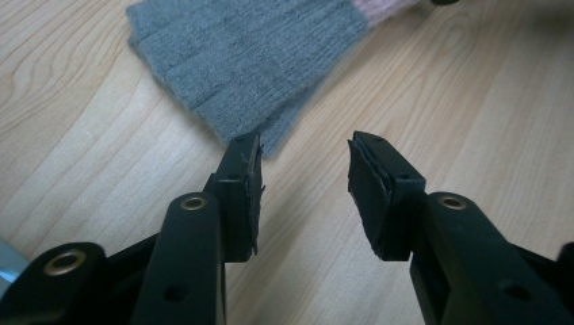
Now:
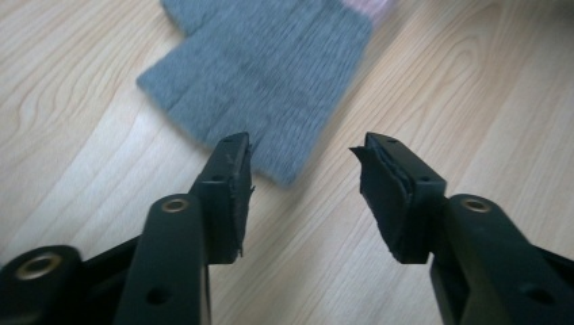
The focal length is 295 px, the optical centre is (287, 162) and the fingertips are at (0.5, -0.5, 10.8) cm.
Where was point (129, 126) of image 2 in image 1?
[130, 92]
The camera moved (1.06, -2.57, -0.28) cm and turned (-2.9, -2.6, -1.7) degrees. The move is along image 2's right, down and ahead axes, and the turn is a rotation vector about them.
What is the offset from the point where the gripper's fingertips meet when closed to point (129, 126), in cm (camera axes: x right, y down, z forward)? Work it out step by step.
Match in image 1: (130, 92)
Lens distortion: small
Without the rotation = (130, 92) rotated by (2.9, 2.6, 1.7) degrees = (147, 73)
Shift in y = 73 - 126 = -53 px
Pixels from centre = 73 - 162 = -89 px
Depth = (focal length * move down - pixels from centre * move ahead) / shift = (295 * (-2.57) - (-89) * (-0.28)) / (-53) = (-758.15 - 24.92) / (-53) = -783.07 / (-53) = 14.8 cm
Right of the camera = (x - centre x) * depth / focal length = (129 - 287) * 14.8 / 295 = -7.9 cm
Down from the camera = (y - centre y) * depth / focal length = (126 - 162) * 14.8 / 295 = -1.8 cm
From the fingertips = (right, down, depth) - fingertips = (-7.9, -1.8, 14.8) - (0.5, -0.5, 10.8) = (-8.4, -1.3, 4.0) cm
Would closing now pinch that exact spot? no
